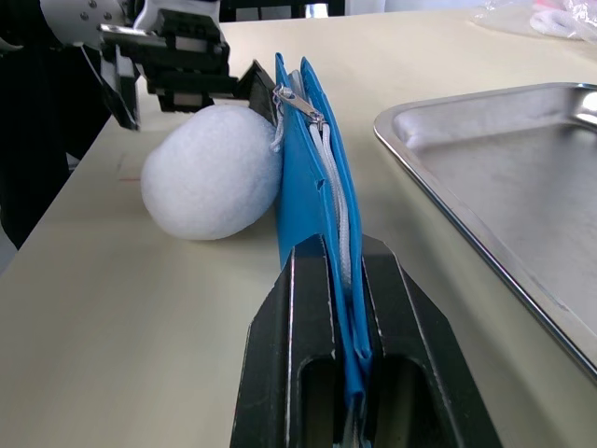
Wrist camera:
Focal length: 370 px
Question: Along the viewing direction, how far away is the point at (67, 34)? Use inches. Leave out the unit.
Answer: 10.5

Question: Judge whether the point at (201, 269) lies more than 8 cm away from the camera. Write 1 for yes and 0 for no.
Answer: 1

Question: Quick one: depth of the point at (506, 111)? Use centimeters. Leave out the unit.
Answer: 28.0

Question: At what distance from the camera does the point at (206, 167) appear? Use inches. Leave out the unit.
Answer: 6.5

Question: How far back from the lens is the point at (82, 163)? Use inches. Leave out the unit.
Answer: 10.6

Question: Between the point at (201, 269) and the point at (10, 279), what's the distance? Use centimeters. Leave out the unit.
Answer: 9.7

